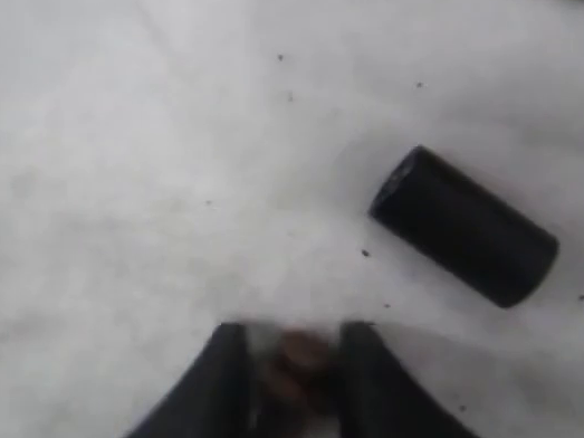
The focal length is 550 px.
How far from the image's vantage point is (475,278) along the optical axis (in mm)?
110

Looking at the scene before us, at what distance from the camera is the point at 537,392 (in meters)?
0.129

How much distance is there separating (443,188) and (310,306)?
4.3 cm

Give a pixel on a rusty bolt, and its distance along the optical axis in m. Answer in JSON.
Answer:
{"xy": [294, 361], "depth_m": 0.114}

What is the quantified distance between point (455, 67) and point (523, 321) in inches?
2.38

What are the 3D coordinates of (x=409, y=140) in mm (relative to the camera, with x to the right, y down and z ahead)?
(27, -18, 126)

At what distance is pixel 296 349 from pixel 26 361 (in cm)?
6.6

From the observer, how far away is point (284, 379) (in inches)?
4.53

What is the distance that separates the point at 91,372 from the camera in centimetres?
13.1

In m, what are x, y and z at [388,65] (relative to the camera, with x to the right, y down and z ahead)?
(0.022, -0.035, 0.125)

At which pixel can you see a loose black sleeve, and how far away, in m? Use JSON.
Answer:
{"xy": [461, 241], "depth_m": 0.106}

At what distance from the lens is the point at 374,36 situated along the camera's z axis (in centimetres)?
12.4

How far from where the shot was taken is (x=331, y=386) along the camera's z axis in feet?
0.388

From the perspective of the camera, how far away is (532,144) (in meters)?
0.125

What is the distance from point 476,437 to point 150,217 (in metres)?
0.084

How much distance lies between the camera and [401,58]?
0.124 metres
